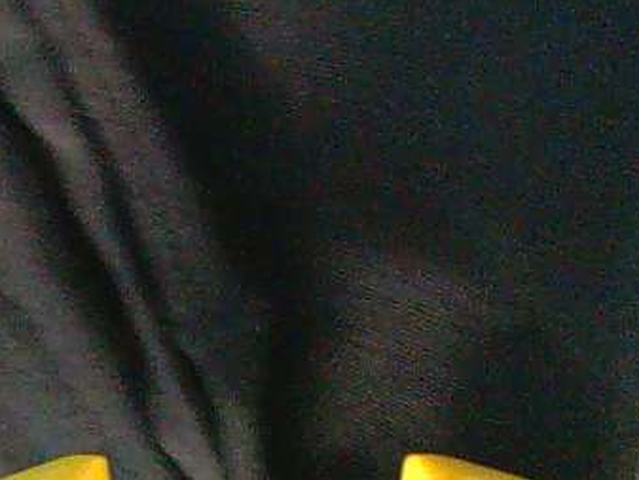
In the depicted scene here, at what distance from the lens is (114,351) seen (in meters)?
0.138

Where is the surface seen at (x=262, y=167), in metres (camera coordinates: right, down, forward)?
(-0.010, -0.012, 0.126)

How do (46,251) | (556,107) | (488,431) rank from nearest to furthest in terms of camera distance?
1. (556,107)
2. (488,431)
3. (46,251)

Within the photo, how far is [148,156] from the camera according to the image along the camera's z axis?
0.126m

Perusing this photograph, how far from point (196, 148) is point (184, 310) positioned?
0.029 metres

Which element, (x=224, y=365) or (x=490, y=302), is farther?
(x=224, y=365)

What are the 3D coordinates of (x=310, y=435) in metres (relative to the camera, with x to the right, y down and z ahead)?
(-0.002, 0.034, 0.132)

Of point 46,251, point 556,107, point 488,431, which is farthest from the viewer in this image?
point 46,251

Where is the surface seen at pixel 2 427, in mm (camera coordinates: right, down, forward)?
(-69, 41, 156)

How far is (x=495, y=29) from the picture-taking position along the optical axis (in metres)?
0.098

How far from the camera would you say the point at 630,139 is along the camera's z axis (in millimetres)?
92

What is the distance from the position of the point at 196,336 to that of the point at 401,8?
0.066 meters

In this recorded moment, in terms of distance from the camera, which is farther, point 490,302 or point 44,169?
point 44,169

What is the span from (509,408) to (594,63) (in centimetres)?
5.2

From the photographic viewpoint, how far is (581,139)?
9.6cm

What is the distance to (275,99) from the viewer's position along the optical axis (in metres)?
0.121

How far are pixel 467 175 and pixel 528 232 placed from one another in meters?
0.011

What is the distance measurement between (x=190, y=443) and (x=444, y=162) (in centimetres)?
6.9

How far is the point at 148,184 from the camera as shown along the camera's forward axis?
0.127 metres

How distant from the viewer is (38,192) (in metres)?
0.135

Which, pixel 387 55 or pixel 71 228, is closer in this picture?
pixel 387 55

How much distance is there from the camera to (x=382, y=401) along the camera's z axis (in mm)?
125

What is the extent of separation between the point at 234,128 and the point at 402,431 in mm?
58
